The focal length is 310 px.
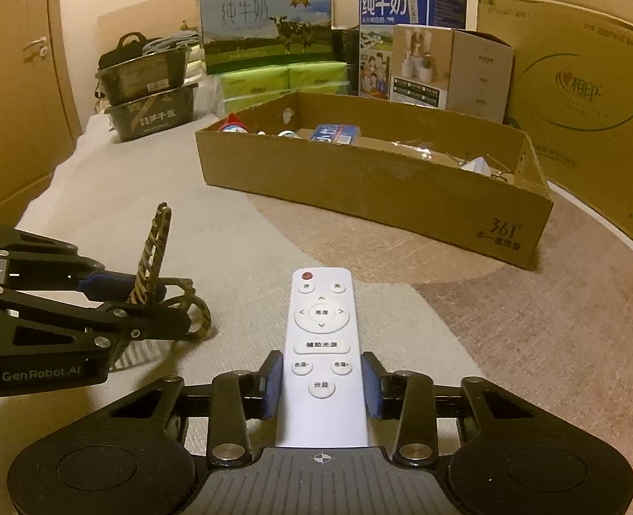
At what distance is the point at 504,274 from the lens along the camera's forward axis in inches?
8.58

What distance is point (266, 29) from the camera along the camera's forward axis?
518 mm

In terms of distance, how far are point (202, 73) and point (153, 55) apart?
0.146 metres

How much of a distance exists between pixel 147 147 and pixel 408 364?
0.541 metres

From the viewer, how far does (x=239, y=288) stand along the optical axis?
213mm

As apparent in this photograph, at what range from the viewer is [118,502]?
0.033 metres

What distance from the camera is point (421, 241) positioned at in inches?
9.80

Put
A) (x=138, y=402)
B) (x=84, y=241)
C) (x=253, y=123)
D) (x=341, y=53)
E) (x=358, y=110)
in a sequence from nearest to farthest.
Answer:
(x=138, y=402)
(x=84, y=241)
(x=253, y=123)
(x=358, y=110)
(x=341, y=53)

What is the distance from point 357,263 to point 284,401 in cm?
13.0

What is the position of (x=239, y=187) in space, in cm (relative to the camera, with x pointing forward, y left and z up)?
(32.0, 7.9, 7.2)

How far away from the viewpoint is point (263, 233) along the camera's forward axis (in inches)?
10.32

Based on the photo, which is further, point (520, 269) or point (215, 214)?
point (215, 214)

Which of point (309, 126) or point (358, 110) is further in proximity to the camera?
point (309, 126)

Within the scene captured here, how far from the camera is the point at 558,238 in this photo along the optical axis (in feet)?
0.840

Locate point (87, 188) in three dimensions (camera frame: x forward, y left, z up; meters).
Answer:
(0.381, 0.339, 0.109)

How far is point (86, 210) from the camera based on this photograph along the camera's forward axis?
32.5 centimetres

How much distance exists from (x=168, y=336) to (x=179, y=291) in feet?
0.193

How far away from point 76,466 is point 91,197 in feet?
1.403

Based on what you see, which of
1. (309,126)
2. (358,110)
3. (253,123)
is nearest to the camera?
(253,123)

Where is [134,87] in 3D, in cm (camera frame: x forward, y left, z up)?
(49.4, 35.7, 34.4)

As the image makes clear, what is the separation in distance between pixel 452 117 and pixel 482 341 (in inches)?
12.16

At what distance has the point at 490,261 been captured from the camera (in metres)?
0.230

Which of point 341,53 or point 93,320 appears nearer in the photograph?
point 93,320
